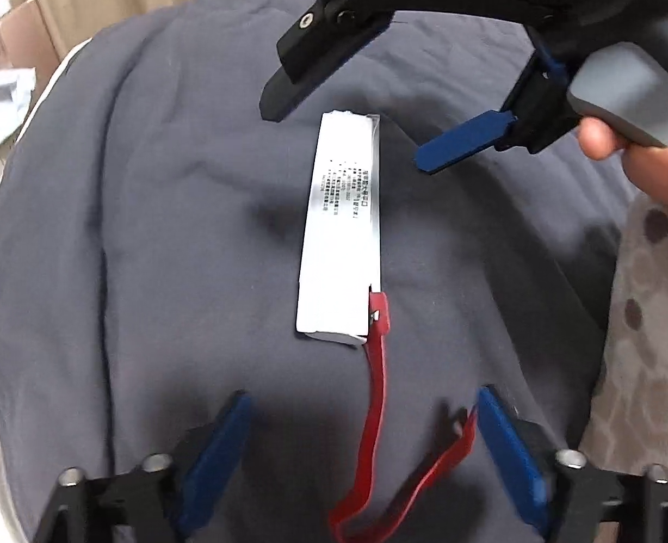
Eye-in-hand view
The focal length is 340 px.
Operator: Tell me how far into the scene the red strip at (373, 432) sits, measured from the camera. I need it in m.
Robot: 0.114 m.
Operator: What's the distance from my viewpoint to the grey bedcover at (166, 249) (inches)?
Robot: That's 5.7 in.
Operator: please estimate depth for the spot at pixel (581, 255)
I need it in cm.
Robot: I'd estimate 16.1 cm.
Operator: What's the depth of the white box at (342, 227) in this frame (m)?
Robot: I'd estimate 0.140 m.
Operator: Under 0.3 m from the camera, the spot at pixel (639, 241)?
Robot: yep
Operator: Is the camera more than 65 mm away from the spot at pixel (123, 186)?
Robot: yep
